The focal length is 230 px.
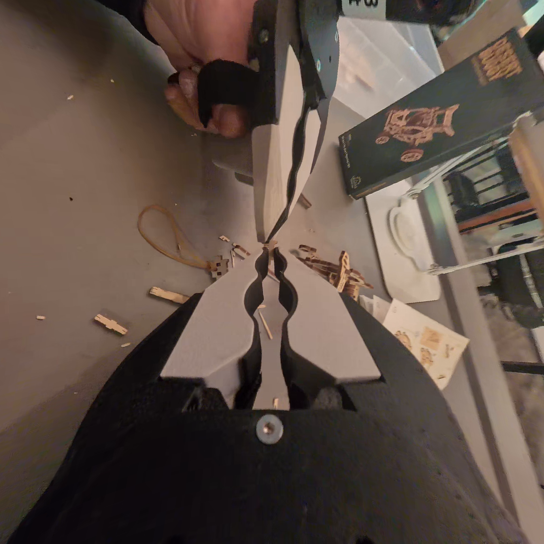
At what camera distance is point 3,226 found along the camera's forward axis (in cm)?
12.3

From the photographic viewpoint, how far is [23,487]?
0.344ft

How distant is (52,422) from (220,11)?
232 mm

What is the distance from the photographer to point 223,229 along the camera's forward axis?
0.646 ft

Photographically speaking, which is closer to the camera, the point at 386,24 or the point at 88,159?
the point at 88,159

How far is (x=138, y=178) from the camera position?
0.168 metres

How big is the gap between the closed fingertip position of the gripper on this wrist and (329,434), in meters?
0.116

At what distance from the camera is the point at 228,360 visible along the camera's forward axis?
0.221 ft

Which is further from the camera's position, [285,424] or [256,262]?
[256,262]

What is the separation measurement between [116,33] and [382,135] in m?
0.283

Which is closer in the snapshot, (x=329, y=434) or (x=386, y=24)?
(x=329, y=434)

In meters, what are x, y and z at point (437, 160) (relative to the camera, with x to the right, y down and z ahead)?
(0.183, -0.123, 0.252)

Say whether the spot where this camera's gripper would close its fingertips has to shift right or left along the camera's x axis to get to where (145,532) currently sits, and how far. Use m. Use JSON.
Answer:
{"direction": "left", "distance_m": 0.021}

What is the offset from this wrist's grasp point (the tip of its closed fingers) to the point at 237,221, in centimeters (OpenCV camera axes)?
(-3.2, -3.1, 5.4)

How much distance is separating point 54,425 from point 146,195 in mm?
145

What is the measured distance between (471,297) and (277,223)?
544 millimetres

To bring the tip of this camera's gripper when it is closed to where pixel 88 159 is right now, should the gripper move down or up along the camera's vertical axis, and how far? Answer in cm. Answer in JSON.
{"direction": "up", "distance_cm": 6.0}

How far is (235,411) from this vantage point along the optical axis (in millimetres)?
53

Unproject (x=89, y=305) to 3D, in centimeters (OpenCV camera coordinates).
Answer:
(-10.8, 2.0, 13.4)

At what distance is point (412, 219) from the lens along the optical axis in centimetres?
39.2

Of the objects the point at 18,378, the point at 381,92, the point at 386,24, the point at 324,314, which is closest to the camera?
the point at 324,314

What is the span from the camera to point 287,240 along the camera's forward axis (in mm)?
234

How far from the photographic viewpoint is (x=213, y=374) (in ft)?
0.210

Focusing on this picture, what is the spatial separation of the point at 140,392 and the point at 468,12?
22.2 cm

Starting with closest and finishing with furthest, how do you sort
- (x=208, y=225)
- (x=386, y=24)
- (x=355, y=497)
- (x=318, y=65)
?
(x=355, y=497) < (x=318, y=65) < (x=208, y=225) < (x=386, y=24)

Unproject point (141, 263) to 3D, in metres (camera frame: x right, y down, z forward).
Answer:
(-0.089, -0.006, 0.155)

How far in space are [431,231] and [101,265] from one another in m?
0.529
